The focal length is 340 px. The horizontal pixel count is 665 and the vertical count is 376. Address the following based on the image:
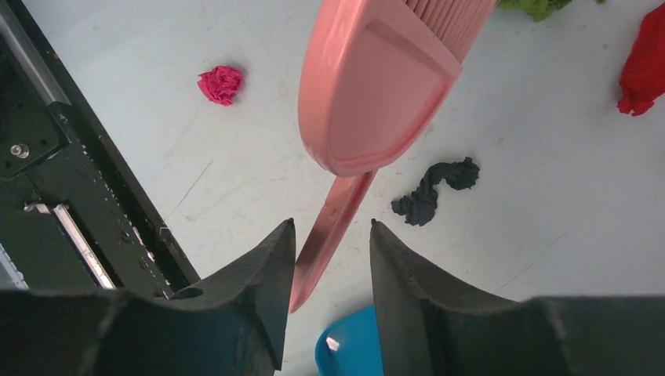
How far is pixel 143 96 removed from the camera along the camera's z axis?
12.81 inches

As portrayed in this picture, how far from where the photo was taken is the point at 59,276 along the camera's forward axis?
0.325m

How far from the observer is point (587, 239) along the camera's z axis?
0.328 m

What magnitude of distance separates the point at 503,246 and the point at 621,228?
4.64 inches

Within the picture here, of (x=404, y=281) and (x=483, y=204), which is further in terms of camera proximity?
(x=483, y=204)

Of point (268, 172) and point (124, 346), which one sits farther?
point (268, 172)

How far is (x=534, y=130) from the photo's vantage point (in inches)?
12.81

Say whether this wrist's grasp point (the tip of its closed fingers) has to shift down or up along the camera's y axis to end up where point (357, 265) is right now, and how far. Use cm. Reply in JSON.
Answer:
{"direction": "down", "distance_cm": 5.8}

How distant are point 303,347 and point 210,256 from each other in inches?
5.05

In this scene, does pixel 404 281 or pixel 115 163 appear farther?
pixel 115 163

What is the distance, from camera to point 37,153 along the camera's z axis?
317mm

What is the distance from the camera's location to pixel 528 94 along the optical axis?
32.5 cm

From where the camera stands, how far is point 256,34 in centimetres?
32.4

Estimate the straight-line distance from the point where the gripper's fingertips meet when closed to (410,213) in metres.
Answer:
0.182

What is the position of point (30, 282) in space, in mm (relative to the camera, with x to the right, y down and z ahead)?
(-296, 92, 325)

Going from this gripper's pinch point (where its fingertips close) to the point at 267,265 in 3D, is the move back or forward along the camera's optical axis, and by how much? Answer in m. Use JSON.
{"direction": "back", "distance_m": 0.054}

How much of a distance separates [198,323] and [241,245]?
298 millimetres

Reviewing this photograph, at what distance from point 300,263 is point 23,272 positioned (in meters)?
0.345

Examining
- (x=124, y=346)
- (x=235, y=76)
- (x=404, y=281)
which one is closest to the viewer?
(x=124, y=346)

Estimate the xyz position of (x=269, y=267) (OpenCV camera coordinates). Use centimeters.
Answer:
(-1.9, 2.2, 9.6)

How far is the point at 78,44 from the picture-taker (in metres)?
0.324

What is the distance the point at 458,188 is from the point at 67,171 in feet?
1.243

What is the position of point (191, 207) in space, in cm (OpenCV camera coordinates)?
(-14.0, 1.8, 32.8)

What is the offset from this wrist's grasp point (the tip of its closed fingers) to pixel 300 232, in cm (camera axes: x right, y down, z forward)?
(-3.2, 2.6, 17.9)

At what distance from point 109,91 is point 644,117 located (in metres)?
0.520

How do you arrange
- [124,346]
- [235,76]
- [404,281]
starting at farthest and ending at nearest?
[235,76] → [404,281] → [124,346]

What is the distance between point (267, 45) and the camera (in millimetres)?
324
